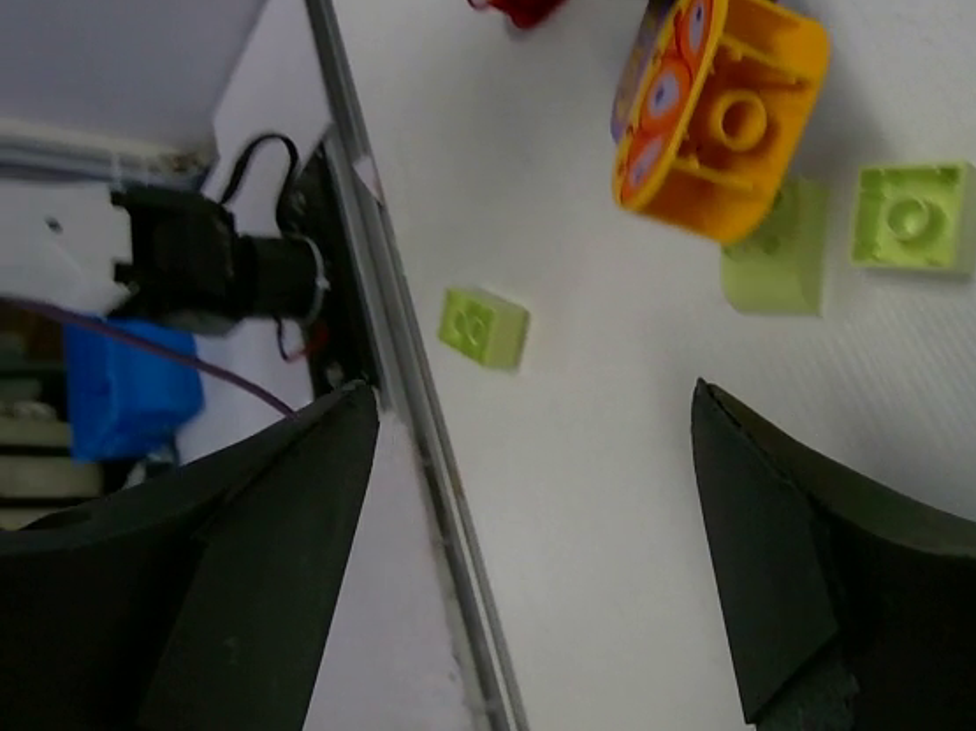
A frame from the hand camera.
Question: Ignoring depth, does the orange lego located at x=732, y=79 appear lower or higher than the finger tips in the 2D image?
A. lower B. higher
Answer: B

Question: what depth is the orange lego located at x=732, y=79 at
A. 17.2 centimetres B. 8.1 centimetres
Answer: A

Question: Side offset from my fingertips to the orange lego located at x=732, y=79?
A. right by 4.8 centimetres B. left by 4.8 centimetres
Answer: A

